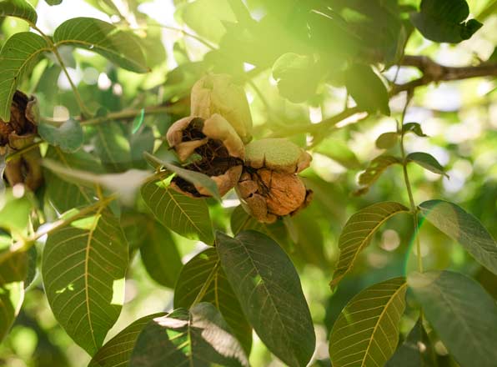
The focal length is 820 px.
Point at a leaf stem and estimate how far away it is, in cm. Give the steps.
Location: (409, 183)
Endpoints: (407, 92), (420, 272)
Apparent span = sqrt((420 - 407)^2 + (272 - 92)^2) = 180 px
Actual span: about 12.3 cm
Distance from the camera = focal length * actual span / apparent span = 820 * 12.3 / 180 = 56.0 cm
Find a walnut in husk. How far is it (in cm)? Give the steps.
Location: (273, 179)
Endpoints: (268, 222), (278, 139)
Apparent span = sqrt((278 - 268)^2 + (222 - 139)^2) = 84 px
Actual span: about 5.5 cm
Distance from the camera = focal length * actual span / apparent span = 820 * 5.5 / 84 = 53.7 cm
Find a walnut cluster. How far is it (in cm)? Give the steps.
Location: (237, 153)
Endpoints: (192, 108), (297, 210)
Apparent span = sqrt((297 - 192)^2 + (210 - 108)^2) = 146 px
Actual span: about 9.6 cm
Distance from the camera = focal length * actual span / apparent span = 820 * 9.6 / 146 = 53.9 cm
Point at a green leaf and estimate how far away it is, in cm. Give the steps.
Location: (87, 277)
Endpoints: (83, 347), (88, 217)
Apparent span = sqrt((88 - 83)^2 + (347 - 217)^2) = 130 px
Actual span: about 8.7 cm
Distance from the camera = focal length * actual span / apparent span = 820 * 8.7 / 130 = 54.9 cm
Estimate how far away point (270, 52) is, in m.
0.630
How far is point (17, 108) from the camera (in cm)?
60.1
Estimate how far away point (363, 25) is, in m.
0.643
